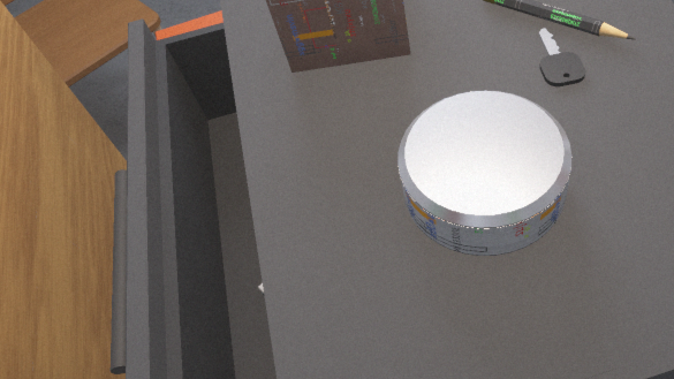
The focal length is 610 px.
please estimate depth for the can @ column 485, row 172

11.1 inches

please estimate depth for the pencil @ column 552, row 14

14.7 inches

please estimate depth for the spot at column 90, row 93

96.0 inches

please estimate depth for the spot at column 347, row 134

14.1 inches

